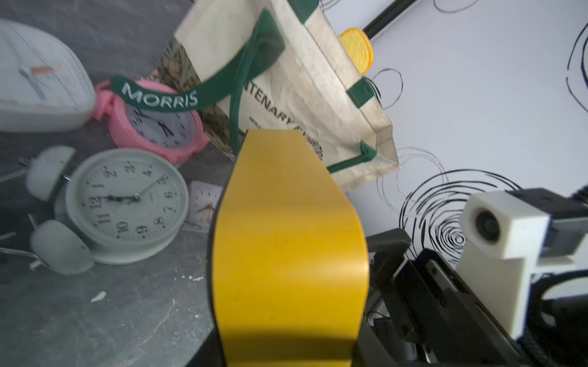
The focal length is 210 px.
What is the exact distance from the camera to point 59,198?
0.622 feet

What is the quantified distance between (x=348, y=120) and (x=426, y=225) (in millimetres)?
421

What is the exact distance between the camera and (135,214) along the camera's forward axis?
0.215 m

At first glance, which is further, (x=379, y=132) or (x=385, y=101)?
(x=385, y=101)

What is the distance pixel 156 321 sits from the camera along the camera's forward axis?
0.231 meters

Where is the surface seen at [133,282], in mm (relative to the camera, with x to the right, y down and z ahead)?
(-176, 100, 227)

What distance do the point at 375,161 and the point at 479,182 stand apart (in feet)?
1.389

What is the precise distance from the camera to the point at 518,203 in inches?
4.79

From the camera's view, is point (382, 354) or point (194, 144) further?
point (194, 144)

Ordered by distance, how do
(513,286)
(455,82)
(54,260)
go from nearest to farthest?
(513,286)
(54,260)
(455,82)

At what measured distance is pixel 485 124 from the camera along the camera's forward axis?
0.524 m

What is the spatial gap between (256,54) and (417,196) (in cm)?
60.6

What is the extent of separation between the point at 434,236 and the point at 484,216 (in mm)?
558

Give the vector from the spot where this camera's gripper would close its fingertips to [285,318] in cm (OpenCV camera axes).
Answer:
(-0.2, -1.5, -3.7)

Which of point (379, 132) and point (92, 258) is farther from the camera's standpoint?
point (379, 132)

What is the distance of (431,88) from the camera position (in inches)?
23.59

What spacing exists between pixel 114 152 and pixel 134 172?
0.026m

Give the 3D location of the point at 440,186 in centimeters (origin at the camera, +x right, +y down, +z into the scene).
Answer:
(42.4, 0.3, 58.5)

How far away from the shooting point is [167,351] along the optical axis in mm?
228

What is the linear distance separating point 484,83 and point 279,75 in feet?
1.987

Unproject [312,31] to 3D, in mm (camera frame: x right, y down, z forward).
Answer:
(32, -229, 327)

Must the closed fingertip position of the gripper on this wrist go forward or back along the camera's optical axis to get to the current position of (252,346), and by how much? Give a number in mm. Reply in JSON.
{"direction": "back", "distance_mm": 34}

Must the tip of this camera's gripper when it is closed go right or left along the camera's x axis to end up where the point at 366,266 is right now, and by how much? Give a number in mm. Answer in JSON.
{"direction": "right", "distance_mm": 20}

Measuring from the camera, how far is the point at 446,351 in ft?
0.492

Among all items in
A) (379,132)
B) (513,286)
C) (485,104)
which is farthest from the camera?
(485,104)

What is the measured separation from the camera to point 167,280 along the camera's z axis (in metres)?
0.251

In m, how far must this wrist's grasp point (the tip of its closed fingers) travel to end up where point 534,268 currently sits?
0.145
